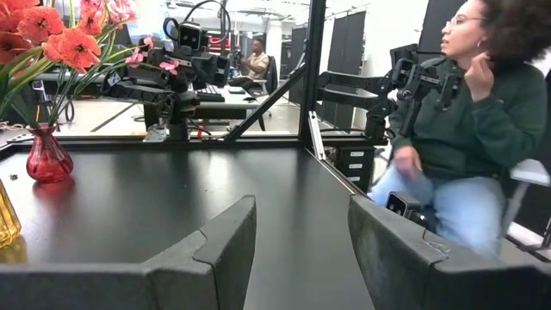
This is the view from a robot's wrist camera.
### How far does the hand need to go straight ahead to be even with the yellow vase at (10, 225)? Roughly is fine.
approximately 20 cm

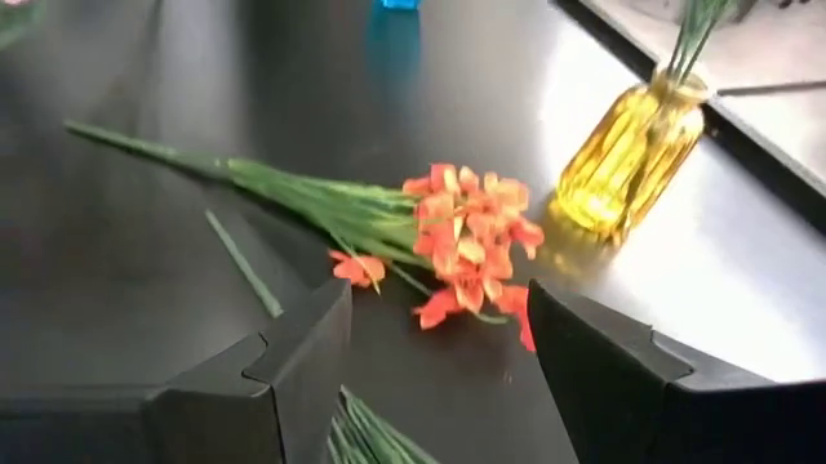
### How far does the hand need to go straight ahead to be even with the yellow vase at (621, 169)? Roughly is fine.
approximately 16 cm

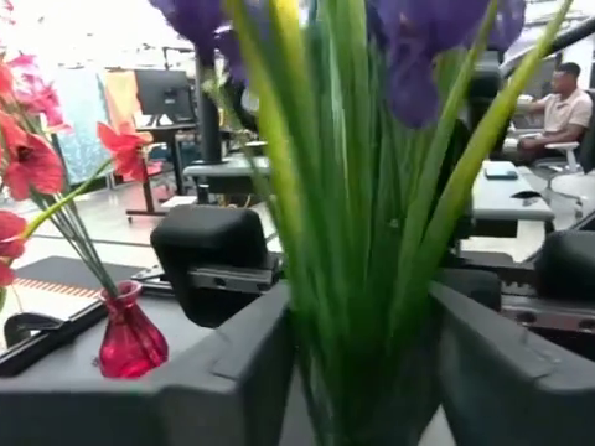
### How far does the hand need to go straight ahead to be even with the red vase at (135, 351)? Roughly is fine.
approximately 24 cm

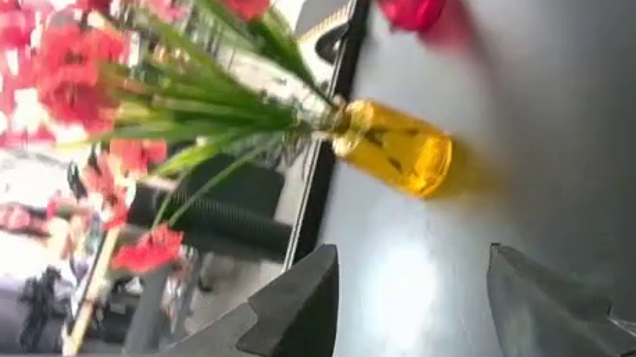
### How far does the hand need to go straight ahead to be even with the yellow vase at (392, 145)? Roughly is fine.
approximately 26 cm

